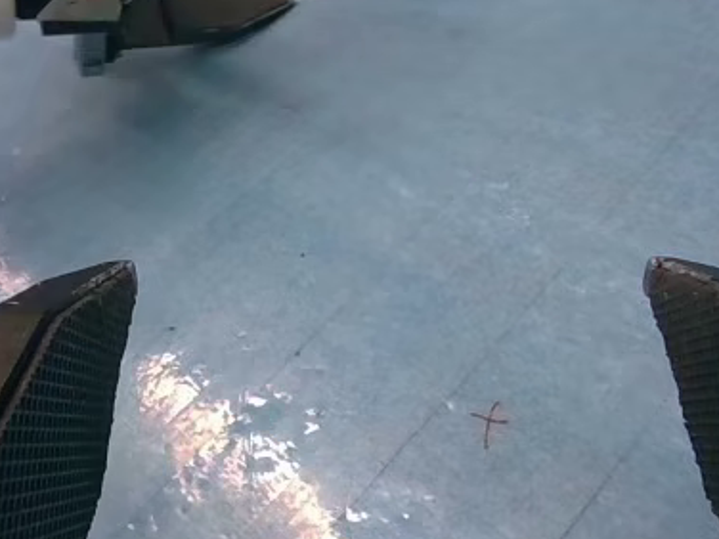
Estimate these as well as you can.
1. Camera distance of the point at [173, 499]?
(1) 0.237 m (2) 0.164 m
2
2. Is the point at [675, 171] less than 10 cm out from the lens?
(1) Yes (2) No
2
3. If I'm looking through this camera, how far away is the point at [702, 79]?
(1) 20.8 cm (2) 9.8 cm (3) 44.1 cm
1
